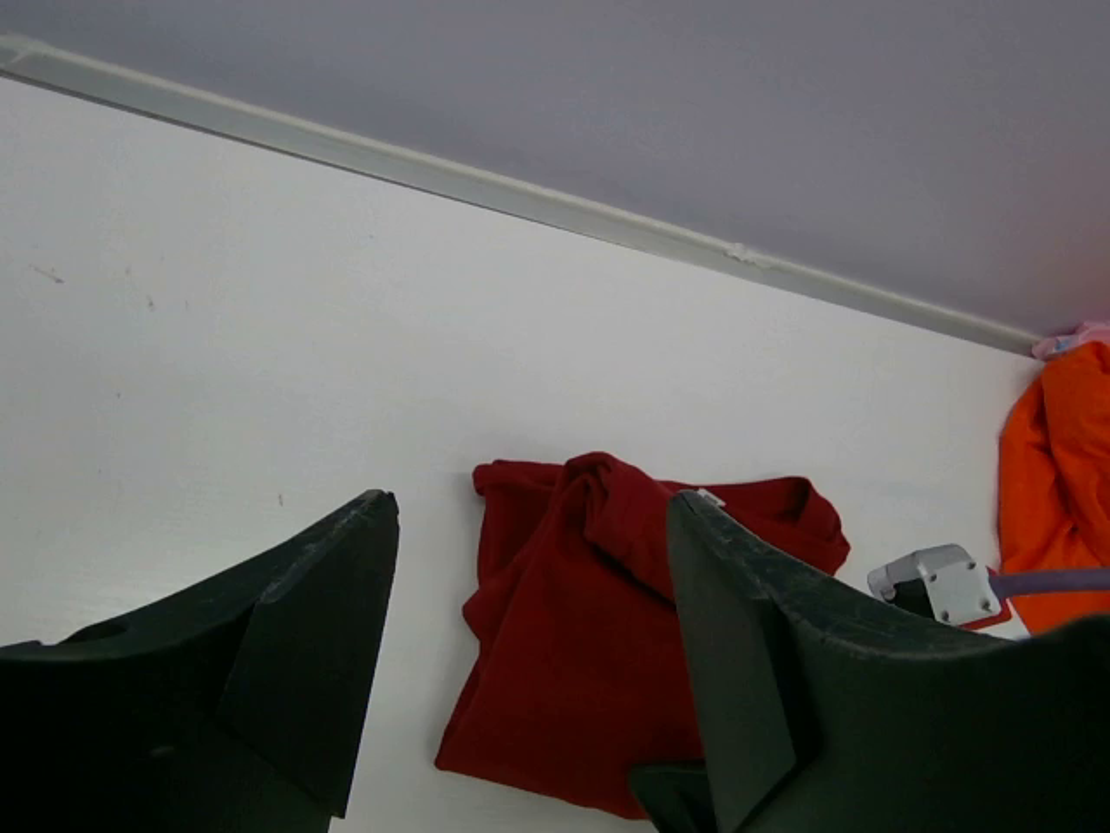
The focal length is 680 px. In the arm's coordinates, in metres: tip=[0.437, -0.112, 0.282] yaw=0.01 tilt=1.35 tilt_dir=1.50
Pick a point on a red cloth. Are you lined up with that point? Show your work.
Red cloth: at (576, 695)
Going straight down, the gripper lands at: (397, 652)
Offset right in the picture ≈ 0.096 m
Offset up in the picture ≈ -0.022 m
Picture right, in the arm's axes = (cos(yaw), sin(yaw)) = (cos(0.01), sin(0.01)) = (1.000, 0.010)
Picture up, in the arm's axes = (-sin(yaw), cos(yaw)) = (-0.010, 1.000)
Move = offset right · picture right + offset up · picture up = 0.096 · (1.000, 0.010) + (-0.022) · (-0.010, 1.000) = (0.096, -0.021) m
Target = tip + move = (0.437, -0.112) + (0.096, -0.021) = (0.533, -0.133) m
Length of the move = √(0.096² + (-0.021)²) = 0.098 m
Lined up (within 0.02 m)? 0.098 ≥ 0.02, so no
